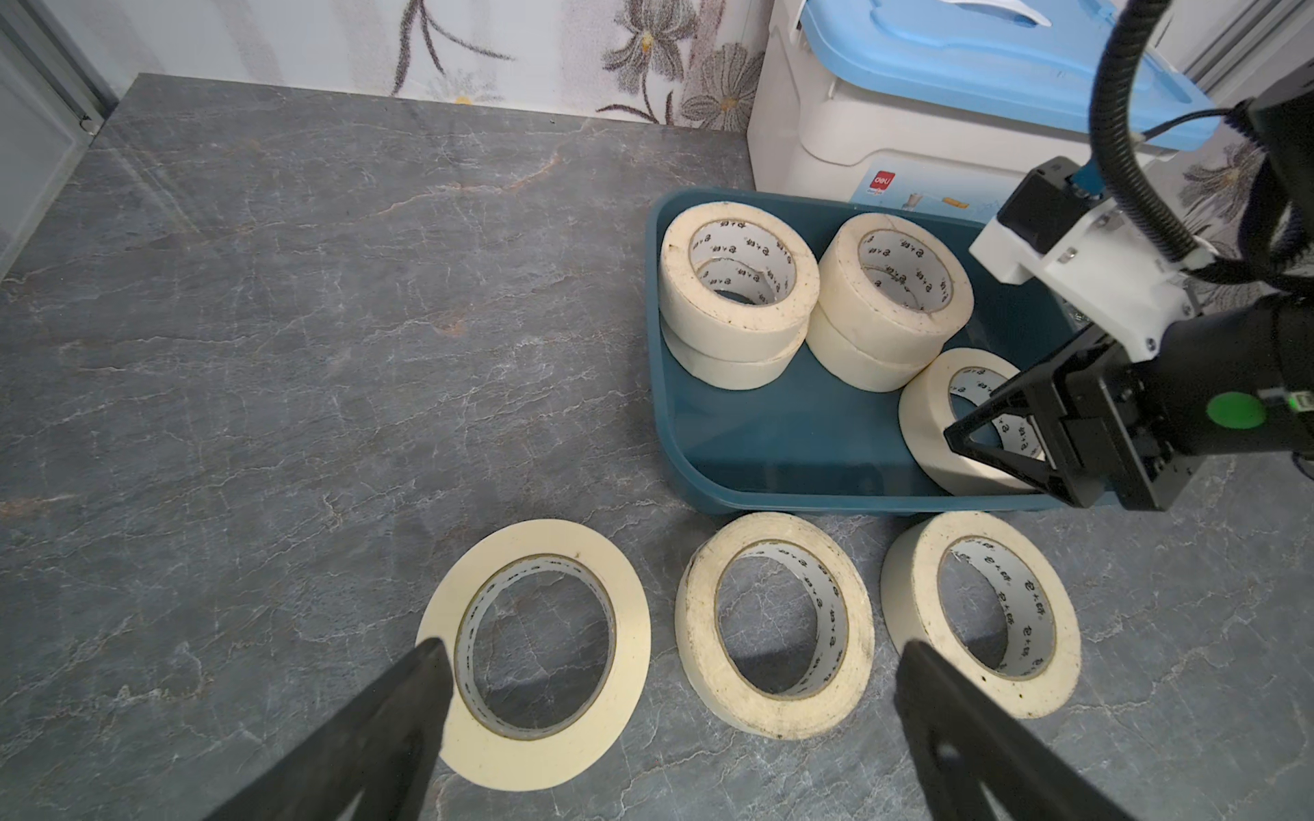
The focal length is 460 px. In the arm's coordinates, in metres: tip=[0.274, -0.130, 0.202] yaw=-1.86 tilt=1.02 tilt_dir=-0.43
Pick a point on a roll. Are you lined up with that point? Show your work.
Roll: pixel (504, 757)
Where the gripper would land, going straight down: (601, 684)
Error right in the picture ≈ -0.043 m
Error up in the picture ≈ -0.027 m
Picture right, in the arm's axes = (cos(yaw), sin(yaw)) = (cos(-1.86), sin(-1.86)) = (-0.285, -0.958)
Picture up, in the arm's axes = (-sin(yaw), cos(yaw)) = (0.958, -0.285)
Move = error right × picture right + error up × picture up = -0.043 × (-0.285, -0.958) + (-0.027) × (0.958, -0.285) = (-0.014, 0.049) m
New position = tip + move = (0.274, -0.130) + (-0.014, 0.049) = (0.260, -0.081) m
Distance to move = √((-0.014)² + 0.049²) = 0.051 m
Lined up (within 0.02 m)? 0.051 ≥ 0.02, so no
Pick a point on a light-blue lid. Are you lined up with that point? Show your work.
Light-blue lid: pixel (1006, 58)
Where the gripper would land, going straight down: (601, 684)
Error right in the picture ≈ 0.251 m
Error up in the picture ≈ 0.360 m
Picture right, in the arm's axes = (cos(yaw), sin(yaw)) = (cos(-1.86), sin(-1.86)) = (-0.285, -0.958)
Picture up, in the arm's axes = (-sin(yaw), cos(yaw)) = (0.958, -0.285)
Move = error right × picture right + error up × picture up = 0.251 × (-0.285, -0.958) + 0.360 × (0.958, -0.285) = (0.273, -0.343) m
New position = tip + move = (0.274, -0.130) + (0.273, -0.343) = (0.547, -0.473) m
Distance to move = √(0.273² + (-0.343)²) = 0.438 m
Lined up (within 0.02 m)? 0.438 ≥ 0.02, so no
